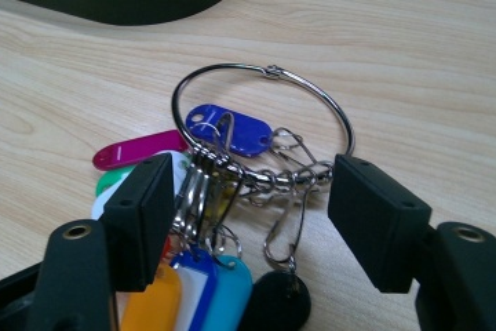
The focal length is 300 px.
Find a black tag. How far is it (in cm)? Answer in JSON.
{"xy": [279, 308], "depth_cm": 10.6}
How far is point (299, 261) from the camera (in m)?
0.119
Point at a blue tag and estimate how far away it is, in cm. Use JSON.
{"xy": [233, 290], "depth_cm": 10.6}
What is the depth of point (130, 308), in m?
0.101
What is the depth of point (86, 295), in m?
0.049
